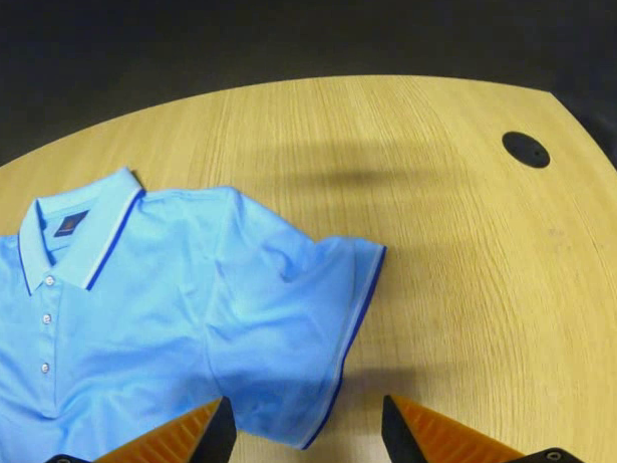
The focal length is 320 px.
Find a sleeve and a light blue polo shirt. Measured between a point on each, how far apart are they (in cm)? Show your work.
Sleeve: pixel (293, 287), depth ≈ 20.4 cm
Light blue polo shirt: pixel (155, 302), depth ≈ 20.6 cm
Difference in the image plane ≈ 9.7 cm
Depth difference = 20.6 - 20.4 = 0.2 cm
Straight-line distance = √(difference in the image plane² + depth difference²) = √(9.7² + 0.2²) = 9.7 cm
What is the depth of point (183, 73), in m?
0.277
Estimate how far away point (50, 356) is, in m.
0.193
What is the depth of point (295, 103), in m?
0.294
